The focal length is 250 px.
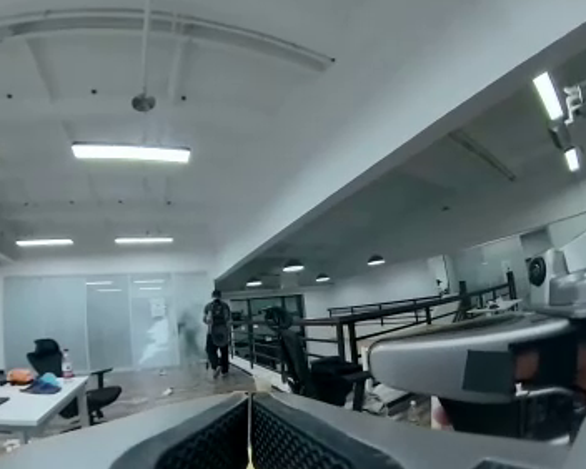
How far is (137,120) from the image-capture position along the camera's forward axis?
2.851 m

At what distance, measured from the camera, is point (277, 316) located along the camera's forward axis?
148.4 cm

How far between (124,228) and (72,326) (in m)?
2.750

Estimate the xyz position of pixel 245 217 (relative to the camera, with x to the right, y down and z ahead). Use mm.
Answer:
(-829, -319, 4406)

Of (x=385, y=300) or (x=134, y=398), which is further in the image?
(x=385, y=300)

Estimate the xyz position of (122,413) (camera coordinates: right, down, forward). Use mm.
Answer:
(-2062, 2200, 2177)

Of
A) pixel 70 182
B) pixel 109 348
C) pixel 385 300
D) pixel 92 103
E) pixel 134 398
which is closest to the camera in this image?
pixel 92 103

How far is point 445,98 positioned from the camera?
151.3 centimetres

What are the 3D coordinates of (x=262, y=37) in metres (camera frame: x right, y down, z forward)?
(-0.210, -1.764, 1.980)

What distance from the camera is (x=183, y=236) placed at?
6.287 metres

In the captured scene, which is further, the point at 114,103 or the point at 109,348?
the point at 109,348

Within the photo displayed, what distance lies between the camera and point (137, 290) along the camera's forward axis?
5274 millimetres

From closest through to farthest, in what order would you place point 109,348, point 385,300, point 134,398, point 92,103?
point 92,103, point 134,398, point 109,348, point 385,300

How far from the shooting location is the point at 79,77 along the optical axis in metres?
1.957

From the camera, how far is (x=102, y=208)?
4.718 m

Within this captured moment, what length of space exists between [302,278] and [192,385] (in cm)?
441.1

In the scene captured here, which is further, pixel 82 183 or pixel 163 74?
pixel 82 183

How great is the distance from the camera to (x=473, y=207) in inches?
248.18

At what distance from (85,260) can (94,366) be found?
2.615 meters

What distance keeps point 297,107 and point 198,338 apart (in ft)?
17.971

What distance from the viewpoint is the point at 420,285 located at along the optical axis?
757.7 centimetres

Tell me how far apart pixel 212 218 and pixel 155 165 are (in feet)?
8.444

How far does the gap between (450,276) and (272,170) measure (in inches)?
266.13
